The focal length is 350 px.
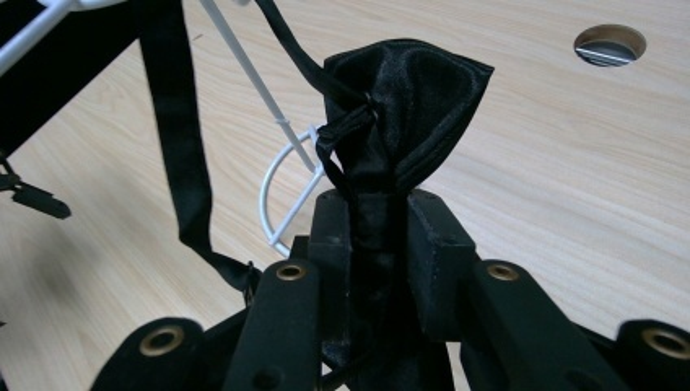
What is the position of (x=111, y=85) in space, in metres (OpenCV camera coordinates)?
(-0.313, -0.150, 0.473)

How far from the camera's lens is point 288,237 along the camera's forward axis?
28.4 centimetres

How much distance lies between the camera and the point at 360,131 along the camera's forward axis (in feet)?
0.32

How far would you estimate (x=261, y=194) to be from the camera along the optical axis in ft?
1.01

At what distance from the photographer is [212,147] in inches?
14.15

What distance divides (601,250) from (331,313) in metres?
0.21

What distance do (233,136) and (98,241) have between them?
0.550ft

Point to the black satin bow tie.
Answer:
(402, 114)

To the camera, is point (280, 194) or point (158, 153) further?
point (158, 153)

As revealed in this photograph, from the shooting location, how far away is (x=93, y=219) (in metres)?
0.36

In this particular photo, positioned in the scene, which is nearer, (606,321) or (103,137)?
(606,321)

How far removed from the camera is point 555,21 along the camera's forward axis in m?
0.31

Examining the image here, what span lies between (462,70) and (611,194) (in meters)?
0.20

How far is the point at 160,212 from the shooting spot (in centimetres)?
33.8

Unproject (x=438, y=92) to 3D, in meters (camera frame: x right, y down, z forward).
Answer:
(0.026, -0.028, 0.095)

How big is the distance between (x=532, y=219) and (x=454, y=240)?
0.19 metres

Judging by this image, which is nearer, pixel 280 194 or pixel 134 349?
pixel 134 349

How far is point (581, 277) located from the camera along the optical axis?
21.4 centimetres
